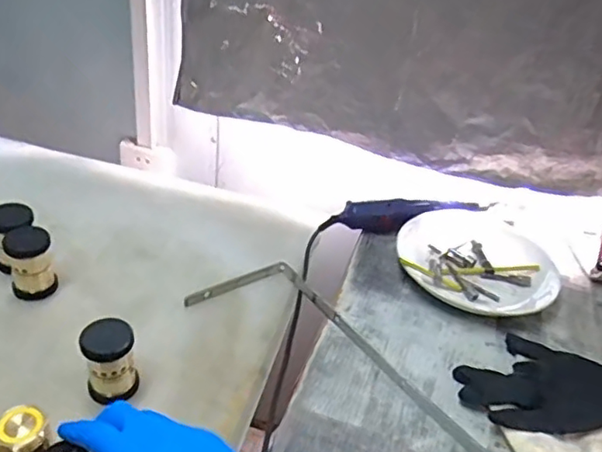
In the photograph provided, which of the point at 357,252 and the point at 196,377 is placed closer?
the point at 196,377

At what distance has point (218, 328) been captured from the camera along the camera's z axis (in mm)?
634

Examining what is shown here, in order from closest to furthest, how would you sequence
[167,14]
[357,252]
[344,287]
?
[344,287] < [357,252] < [167,14]

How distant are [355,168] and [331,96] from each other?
120mm

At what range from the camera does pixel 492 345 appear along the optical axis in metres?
0.652

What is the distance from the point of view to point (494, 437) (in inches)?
21.75

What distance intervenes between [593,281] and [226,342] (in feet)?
1.606

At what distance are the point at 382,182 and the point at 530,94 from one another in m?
0.263

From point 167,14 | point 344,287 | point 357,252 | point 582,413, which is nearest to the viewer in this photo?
point 582,413

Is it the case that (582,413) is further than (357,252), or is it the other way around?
(357,252)

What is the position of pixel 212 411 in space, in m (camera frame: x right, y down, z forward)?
(-0.084, 0.176, 0.561)

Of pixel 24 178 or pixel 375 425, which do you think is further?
pixel 24 178

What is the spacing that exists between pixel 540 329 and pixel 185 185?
512 millimetres

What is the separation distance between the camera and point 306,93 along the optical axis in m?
0.853

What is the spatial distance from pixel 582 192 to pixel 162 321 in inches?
22.61

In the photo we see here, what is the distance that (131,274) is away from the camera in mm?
685

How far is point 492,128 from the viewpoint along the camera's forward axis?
0.758 metres

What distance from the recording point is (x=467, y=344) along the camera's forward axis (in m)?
0.649

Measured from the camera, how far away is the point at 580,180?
777 millimetres

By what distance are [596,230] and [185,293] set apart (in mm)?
581

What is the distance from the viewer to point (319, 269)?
79.7cm

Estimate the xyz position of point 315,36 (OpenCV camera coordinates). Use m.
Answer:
(0.020, -0.258, 0.800)

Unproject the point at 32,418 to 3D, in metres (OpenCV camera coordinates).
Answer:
(-0.206, 0.148, 0.456)
